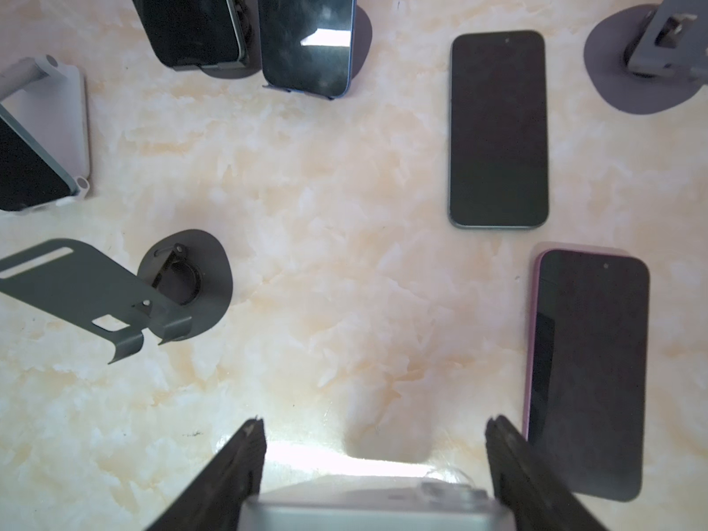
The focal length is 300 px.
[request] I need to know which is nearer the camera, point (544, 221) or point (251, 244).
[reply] Point (544, 221)
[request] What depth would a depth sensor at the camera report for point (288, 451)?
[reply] Approximately 0.221 metres
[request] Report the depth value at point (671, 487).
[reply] Approximately 0.177 metres
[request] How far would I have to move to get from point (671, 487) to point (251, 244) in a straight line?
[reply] Approximately 0.330 metres
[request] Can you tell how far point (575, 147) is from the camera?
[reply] Approximately 0.215 metres
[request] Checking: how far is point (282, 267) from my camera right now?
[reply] Approximately 0.242 metres
